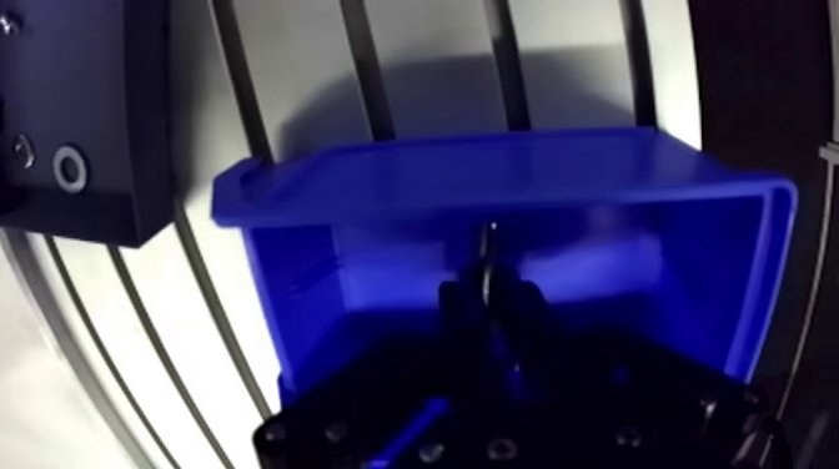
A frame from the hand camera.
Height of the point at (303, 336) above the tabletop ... 2.5 centimetres
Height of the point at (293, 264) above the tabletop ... 2.2 centimetres
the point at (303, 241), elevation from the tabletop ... 1.6 centimetres
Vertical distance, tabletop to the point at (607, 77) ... 0.0 centimetres
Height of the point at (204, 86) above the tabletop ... 0.0 centimetres
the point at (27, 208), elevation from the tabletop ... 1.7 centimetres
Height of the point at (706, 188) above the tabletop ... 7.3 centimetres
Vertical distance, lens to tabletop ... 17.5 centimetres
